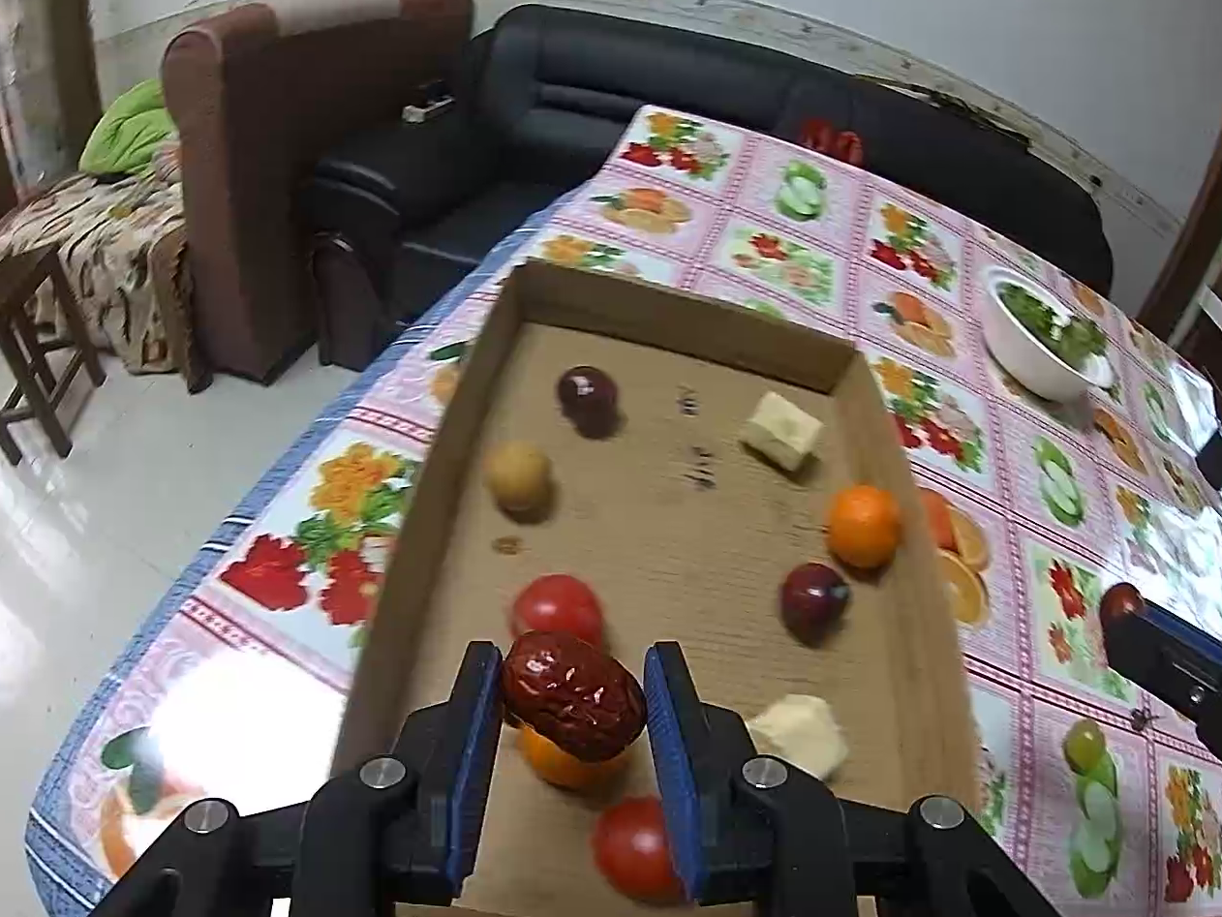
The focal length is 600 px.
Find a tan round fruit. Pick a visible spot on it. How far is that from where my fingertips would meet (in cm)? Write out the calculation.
Where the fingertips would meet: at (570, 661), depth ≈ 13.1 cm
Tan round fruit: at (517, 471), depth ≈ 23.0 cm
Forward = object depth - fingertip depth = 23.0 - 13.1 = 9.9 cm
Right of the fingertips ≈ -2.1 cm
Down from the fingertips ≈ -4.8 cm
Distance = √(forward² + right² + down²) = √(9.9² + (-2.1)² + (-4.8)²) = 11.2 cm
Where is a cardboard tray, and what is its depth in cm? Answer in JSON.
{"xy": [685, 532], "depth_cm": 25.0}
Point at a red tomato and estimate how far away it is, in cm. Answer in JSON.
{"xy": [630, 851], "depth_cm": 14.4}
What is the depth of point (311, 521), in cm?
22.9
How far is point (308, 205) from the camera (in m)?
1.137
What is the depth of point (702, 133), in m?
0.495
